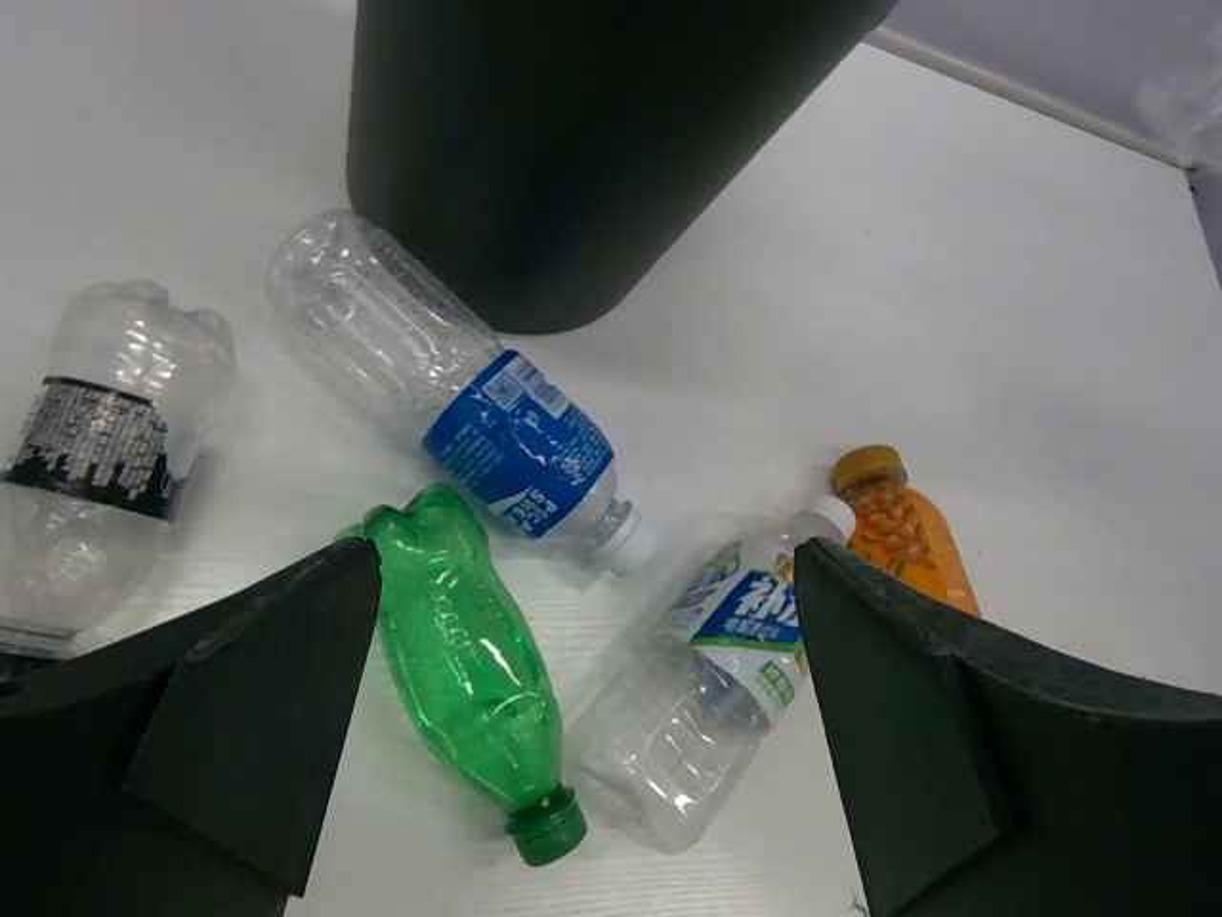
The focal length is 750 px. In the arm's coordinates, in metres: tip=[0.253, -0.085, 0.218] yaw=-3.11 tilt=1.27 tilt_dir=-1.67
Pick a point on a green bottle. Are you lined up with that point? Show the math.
Green bottle: at (472, 682)
Spot straight below the gripper: (440, 647)
Offset right in the picture ≈ 0.014 m
Offset up in the picture ≈ -0.013 m
Picture right, in the arm's axes = (cos(yaw), sin(yaw)) = (cos(-3.11), sin(-3.11)) = (-1.000, -0.032)
Picture up, in the arm's axes = (-sin(yaw), cos(yaw)) = (0.032, -1.000)
Move = offset right * picture right + offset up * picture up = 0.014 * (-1.000, -0.032) + (-0.013) * (0.032, -1.000) = (-0.014, 0.013) m
Target = tip + move = (0.253, -0.085) + (-0.014, 0.013) = (0.239, -0.072) m
Distance to move = sqrt((-0.014)^2 + 0.013^2) = 0.019 m
Lined up (within 0.02 m)? 0.019 < 0.02, so yes
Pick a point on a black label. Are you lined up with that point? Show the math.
Black label: at (90, 447)
Spot straight below the gripper: (440, 647)
Offset right in the picture ≈ -0.128 m
Offset up in the picture ≈ 0.060 m
Picture right, in the arm's axes = (cos(yaw), sin(yaw)) = (cos(-3.11), sin(-3.11)) = (-1.000, -0.032)
Picture up, in the arm's axes = (-sin(yaw), cos(yaw)) = (0.032, -1.000)
Move = offset right * picture right + offset up * picture up = -0.128 * (-1.000, -0.032) + 0.060 * (0.032, -1.000) = (0.130, -0.056) m
Target = tip + move = (0.253, -0.085) + (0.130, -0.056) = (0.383, -0.141) m
Distance to move = sqrt(0.130^2 + (-0.056)^2) = 0.142 m
Lined up (within 0.02 m)? 0.142 >= 0.02, so no
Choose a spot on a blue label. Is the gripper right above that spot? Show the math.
Blue label: at (510, 438)
Spot straight below the gripper: (440, 647)
Offset right in the picture ≈ 0.021 m
Offset up in the picture ≈ 0.087 m
Picture right, in the arm's axes = (cos(yaw), sin(yaw)) = (cos(-3.11), sin(-3.11)) = (-1.000, -0.032)
Picture up, in the arm's axes = (-sin(yaw), cos(yaw)) = (0.032, -1.000)
Move = offset right * picture right + offset up * picture up = 0.021 * (-1.000, -0.032) + 0.087 * (0.032, -1.000) = (-0.018, -0.088) m
Target = tip + move = (0.253, -0.085) + (-0.018, -0.088) = (0.235, -0.173) m
Distance to move = sqrt((-0.018)^2 + (-0.088)^2) = 0.090 m
Lined up (within 0.02 m)? 0.090 >= 0.02, so no
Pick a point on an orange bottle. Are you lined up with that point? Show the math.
Orange bottle: at (902, 535)
Spot straight below the gripper: (440, 647)
Offset right in the picture ≈ 0.238 m
Offset up in the picture ≈ 0.068 m
Picture right, in the arm's axes = (cos(yaw), sin(yaw)) = (cos(-3.11), sin(-3.11)) = (-1.000, -0.032)
Picture up, in the arm's axes = (-sin(yaw), cos(yaw)) = (0.032, -1.000)
Move = offset right * picture right + offset up * picture up = 0.238 * (-1.000, -0.032) + 0.068 * (0.032, -1.000) = (-0.236, -0.076) m
Target = tip + move = (0.253, -0.085) + (-0.236, -0.076) = (0.017, -0.161) m
Distance to move = sqrt((-0.236)^2 + (-0.076)^2) = 0.248 m
Lined up (within 0.02 m)? 0.248 >= 0.02, so no
